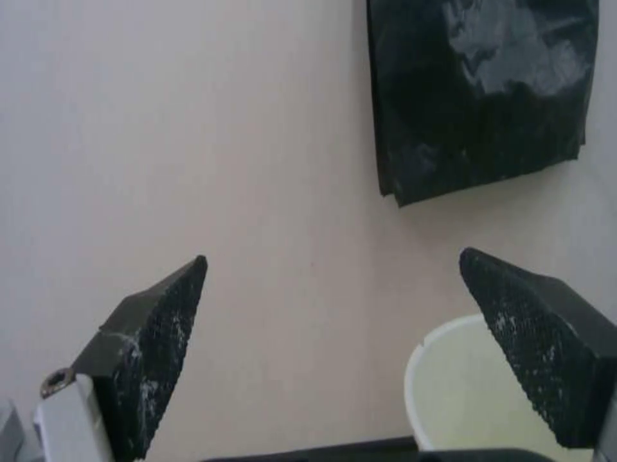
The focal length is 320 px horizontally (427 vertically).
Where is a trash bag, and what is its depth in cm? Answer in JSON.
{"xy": [481, 81], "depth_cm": 36.2}
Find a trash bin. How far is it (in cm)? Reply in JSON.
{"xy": [466, 400], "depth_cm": 37.2}
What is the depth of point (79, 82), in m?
0.384
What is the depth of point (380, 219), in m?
0.454
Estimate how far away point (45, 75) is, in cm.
38.1
